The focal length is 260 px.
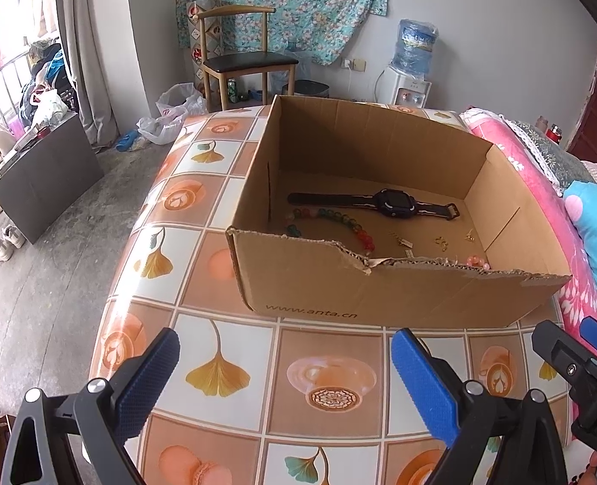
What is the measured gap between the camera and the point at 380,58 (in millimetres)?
1422

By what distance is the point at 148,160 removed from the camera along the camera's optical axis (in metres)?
1.143

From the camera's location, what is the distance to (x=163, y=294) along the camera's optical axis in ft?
0.740

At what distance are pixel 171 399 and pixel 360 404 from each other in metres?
0.155

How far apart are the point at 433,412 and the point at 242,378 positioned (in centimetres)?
16.5

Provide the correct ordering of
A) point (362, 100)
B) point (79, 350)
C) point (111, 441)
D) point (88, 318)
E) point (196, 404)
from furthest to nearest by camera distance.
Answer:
point (362, 100)
point (88, 318)
point (79, 350)
point (196, 404)
point (111, 441)

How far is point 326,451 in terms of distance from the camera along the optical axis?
0.505ft

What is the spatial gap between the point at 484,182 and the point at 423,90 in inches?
59.23

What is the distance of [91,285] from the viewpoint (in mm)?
702

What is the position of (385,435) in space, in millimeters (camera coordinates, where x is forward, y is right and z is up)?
(163, 74, -154)

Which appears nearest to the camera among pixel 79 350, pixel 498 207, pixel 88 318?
pixel 498 207

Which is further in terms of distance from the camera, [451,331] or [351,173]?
[351,173]

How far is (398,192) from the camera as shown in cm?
32.1

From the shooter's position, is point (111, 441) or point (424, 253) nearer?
point (111, 441)

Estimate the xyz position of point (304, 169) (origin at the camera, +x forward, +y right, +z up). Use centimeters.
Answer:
(35.2, 0.9, 10.1)

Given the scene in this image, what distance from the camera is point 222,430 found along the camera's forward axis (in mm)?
158

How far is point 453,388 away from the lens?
0.060m

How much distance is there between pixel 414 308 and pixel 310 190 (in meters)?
0.200

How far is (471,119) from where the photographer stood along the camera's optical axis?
1.883 ft

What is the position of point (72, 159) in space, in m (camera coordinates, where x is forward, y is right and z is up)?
(0.845, -1.038, 0.415)

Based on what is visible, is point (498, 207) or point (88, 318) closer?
point (498, 207)

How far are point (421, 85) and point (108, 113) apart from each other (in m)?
1.925

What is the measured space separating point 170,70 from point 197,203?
1.598m
